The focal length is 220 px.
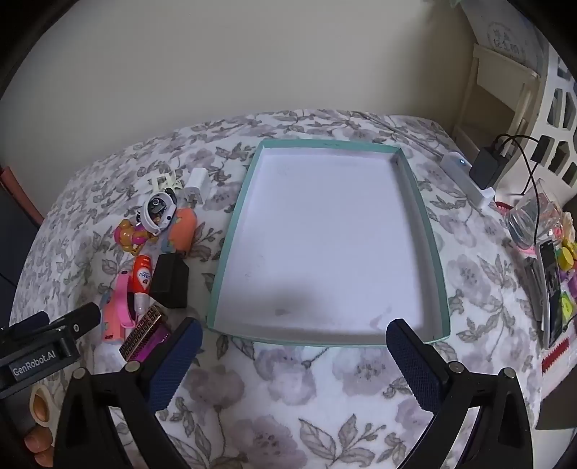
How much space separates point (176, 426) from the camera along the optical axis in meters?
0.16

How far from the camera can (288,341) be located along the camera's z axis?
7.54 inches

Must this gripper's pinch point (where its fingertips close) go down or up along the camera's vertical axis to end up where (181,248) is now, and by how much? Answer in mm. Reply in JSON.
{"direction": "up", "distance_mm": 44}

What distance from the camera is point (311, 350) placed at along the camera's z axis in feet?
0.65

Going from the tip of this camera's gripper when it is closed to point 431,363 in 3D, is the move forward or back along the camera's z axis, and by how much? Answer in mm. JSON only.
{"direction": "back", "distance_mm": 65}

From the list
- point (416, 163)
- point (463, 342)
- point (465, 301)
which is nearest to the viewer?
point (463, 342)

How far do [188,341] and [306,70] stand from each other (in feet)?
1.79

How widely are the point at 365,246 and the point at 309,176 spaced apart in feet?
0.45

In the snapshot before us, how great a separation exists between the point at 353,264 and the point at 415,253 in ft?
0.26

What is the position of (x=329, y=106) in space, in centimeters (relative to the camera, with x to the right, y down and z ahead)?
(9.0, -35.7, 44.9)

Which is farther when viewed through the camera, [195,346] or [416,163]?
[416,163]

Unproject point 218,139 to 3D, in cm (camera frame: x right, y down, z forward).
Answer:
(-15.6, -24.3, 40.7)

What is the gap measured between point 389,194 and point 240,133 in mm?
320

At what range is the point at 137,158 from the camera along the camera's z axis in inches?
16.85

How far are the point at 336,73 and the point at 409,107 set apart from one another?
211 millimetres

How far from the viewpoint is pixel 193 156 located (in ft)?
1.22

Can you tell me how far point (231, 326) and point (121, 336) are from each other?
14.8 cm

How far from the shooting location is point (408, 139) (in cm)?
36.6

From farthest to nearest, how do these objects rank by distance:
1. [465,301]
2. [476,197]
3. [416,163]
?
[416,163]
[476,197]
[465,301]

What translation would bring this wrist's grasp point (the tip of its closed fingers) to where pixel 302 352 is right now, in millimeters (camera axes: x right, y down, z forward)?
(9, 57, 68)

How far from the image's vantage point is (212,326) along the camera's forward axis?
7.53 inches

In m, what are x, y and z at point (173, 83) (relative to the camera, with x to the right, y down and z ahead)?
(-0.301, -0.431, 0.377)

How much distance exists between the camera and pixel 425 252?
0.752 feet

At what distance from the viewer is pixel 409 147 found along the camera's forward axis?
0.35 meters

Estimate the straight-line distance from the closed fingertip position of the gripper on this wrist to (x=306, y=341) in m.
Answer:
0.09

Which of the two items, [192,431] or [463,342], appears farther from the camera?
[463,342]

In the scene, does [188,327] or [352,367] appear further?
[352,367]
